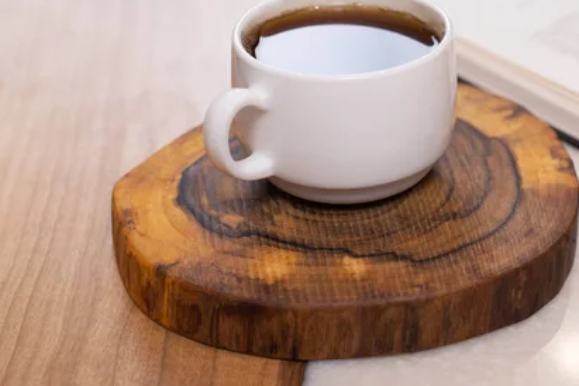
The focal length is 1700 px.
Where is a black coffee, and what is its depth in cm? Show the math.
Location: (341, 40)
Opposite edges: (244, 42), (438, 37)
Span in the image = sqrt((438 - 244)^2 + (42 - 37)^2) = 194 px
Real span ≈ 7.5 cm
Distance from the camera = focal length * real span / span in the image = 1700 * 7.5 / 194 = 65.7 cm
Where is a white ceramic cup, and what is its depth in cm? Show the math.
Location: (335, 111)
Opposite edges: (203, 131), (454, 92)
Span in the image = sqrt((454 - 203)^2 + (131 - 92)^2) = 254 px
Real span ≈ 9.2 cm
Distance from the camera = focal length * real span / span in the image = 1700 * 9.2 / 254 = 61.6 cm
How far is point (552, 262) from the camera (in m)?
0.629
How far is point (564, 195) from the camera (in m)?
0.655
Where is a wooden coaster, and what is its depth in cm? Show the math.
Location: (354, 251)
Opposite edges: (121, 272), (574, 221)
Span in the image = sqrt((574 - 121)^2 + (272 - 221)^2) = 456 px
Real span ≈ 16.6 cm
Distance from the camera = focal length * real span / span in the image = 1700 * 16.6 / 456 = 61.9 cm
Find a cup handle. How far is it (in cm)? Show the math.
Location: (221, 134)
Opposite edges: (227, 90), (243, 179)
Span in the image = sqrt((243 - 227)^2 + (179 - 90)^2) = 90 px
Real span ≈ 3.2 cm
Distance from the camera = focal length * real span / span in the image = 1700 * 3.2 / 90 = 60.4 cm
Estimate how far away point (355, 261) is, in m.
0.613
